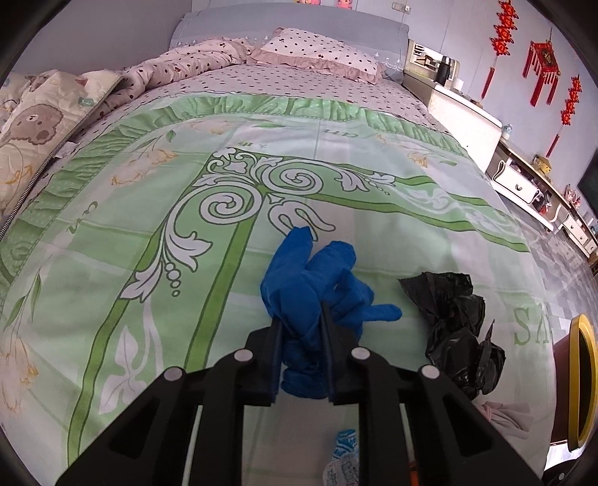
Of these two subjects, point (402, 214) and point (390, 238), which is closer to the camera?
point (390, 238)

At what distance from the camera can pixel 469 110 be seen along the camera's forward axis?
709 millimetres

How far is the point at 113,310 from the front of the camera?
0.469ft

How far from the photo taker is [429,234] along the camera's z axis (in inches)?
9.27

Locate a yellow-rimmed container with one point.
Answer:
(581, 378)

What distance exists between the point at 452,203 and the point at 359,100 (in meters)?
0.555

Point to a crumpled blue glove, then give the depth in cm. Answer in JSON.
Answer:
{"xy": [318, 292], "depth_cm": 11.9}

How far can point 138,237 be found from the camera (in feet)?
0.635

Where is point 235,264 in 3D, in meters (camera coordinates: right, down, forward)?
(-0.053, 0.008, 0.189)

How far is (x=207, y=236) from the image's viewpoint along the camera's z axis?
20.4 centimetres

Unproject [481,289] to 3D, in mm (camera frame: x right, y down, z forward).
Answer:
(200, 38, 192)

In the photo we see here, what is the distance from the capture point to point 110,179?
0.810 feet

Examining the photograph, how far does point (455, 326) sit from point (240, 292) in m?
0.173

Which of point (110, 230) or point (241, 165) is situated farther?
point (241, 165)

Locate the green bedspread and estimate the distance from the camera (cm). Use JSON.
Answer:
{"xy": [149, 232], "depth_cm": 20.0}

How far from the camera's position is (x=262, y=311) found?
166 mm

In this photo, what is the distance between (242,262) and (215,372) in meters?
0.132

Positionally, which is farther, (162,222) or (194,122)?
(194,122)

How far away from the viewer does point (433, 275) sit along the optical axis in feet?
0.614

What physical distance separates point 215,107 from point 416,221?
498mm
